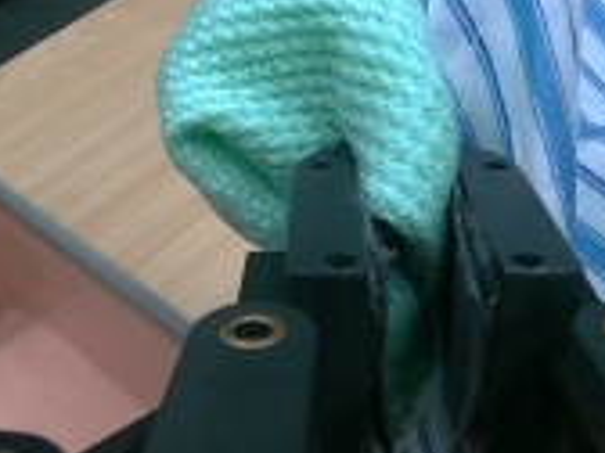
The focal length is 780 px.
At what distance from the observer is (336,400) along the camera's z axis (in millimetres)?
80

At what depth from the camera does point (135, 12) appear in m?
0.486

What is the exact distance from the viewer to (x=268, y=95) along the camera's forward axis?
9.8 centimetres

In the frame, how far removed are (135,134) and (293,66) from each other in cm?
32.4

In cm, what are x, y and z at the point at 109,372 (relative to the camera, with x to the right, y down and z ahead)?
(-7.1, 5.4, 29.7)

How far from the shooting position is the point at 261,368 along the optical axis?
0.221 ft

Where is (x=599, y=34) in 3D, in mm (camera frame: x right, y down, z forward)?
(51, -33, 130)

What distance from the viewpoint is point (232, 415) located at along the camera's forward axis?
0.202ft

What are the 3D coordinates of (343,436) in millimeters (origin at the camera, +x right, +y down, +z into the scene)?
(4, 22, 81)

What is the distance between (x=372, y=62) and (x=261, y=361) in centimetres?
4.1

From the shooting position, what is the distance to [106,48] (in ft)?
1.524

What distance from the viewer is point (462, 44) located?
0.104 metres

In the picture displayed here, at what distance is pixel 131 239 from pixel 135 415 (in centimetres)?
9.3

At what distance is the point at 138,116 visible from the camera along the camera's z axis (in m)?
0.417

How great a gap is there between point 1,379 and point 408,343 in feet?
0.838

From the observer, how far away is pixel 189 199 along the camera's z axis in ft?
1.212
